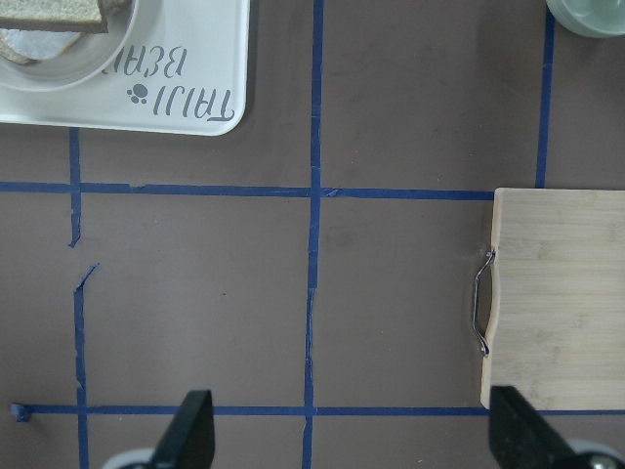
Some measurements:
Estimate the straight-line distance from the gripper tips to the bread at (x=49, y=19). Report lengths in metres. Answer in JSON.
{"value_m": 0.41}
